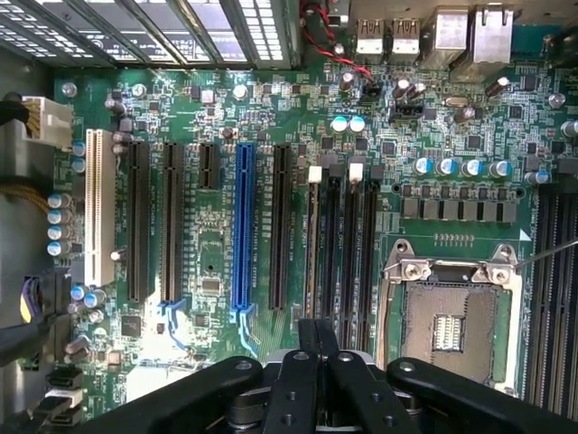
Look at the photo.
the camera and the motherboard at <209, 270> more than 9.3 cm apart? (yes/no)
yes
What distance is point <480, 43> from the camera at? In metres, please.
Point <480, 43> sits about 0.161 m away.
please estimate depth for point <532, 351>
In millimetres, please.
Roughly 194 mm from the viewpoint.
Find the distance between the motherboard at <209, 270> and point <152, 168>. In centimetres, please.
Looks like 6.7 cm.
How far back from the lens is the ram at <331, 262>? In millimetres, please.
I'd say 197 mm.
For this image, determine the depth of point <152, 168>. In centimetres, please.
Its depth is about 20.4 cm.
